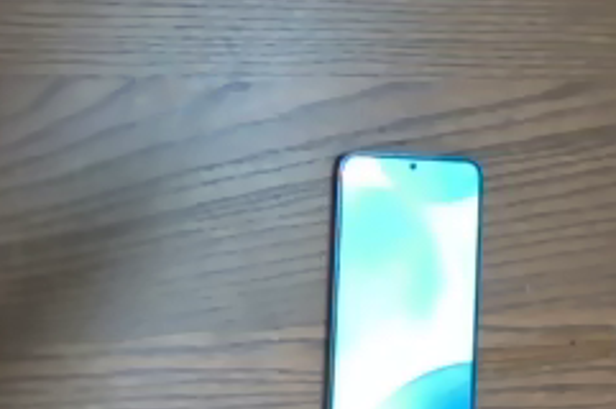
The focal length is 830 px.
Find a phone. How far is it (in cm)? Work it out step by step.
Location: (407, 198)
Endpoints: (330, 316), (476, 322)
Span in the image = sqrt((476 - 330)^2 + (322 - 316)^2) = 146 px
Physical span ≈ 7.5 cm
Depth = focal length * physical span / span in the image = 830 * 7.5 / 146 = 42.6 cm
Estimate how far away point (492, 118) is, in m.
0.43
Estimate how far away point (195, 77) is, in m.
0.39
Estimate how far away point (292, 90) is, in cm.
40.4
